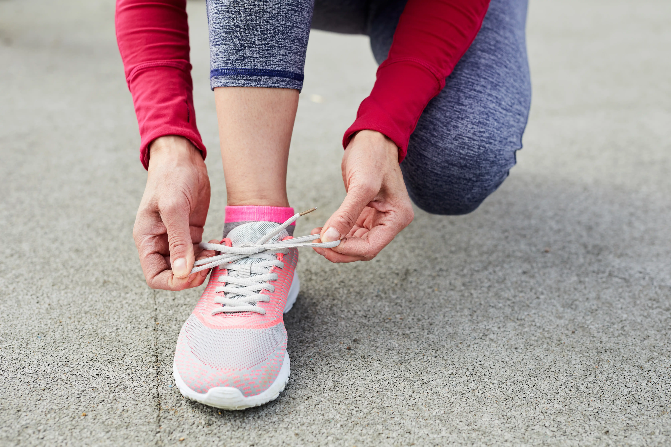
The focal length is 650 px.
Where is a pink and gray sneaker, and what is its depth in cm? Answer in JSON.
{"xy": [241, 319], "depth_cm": 59.3}
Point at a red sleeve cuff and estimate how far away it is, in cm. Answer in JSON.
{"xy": [163, 102], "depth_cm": 63.2}
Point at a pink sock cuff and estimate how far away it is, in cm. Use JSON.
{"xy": [258, 214], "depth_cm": 62.6}
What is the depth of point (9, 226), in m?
0.835
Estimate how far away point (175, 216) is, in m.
0.580
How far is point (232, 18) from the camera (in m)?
0.612
